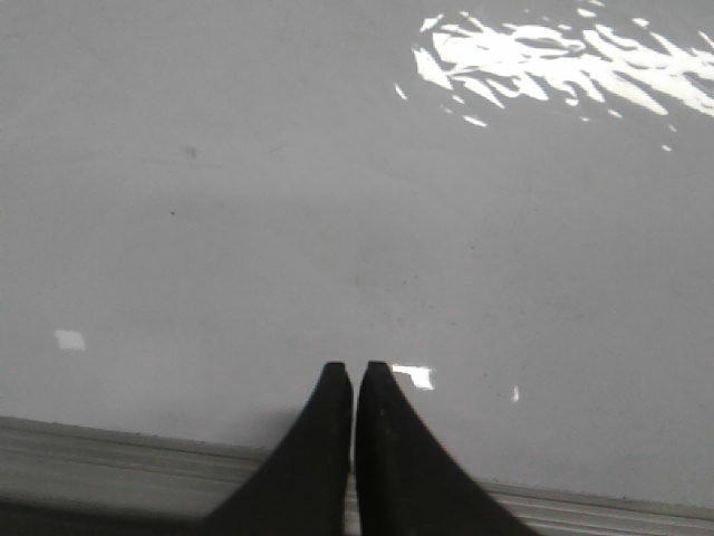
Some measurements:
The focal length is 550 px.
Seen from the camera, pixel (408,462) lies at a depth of 0.077 m.
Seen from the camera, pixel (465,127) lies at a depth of 0.157 m.
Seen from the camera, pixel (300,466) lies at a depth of 0.075 m.
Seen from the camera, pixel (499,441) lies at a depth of 0.146 m.
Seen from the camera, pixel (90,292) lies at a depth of 0.153 m.
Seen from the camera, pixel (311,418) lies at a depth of 0.088 m.
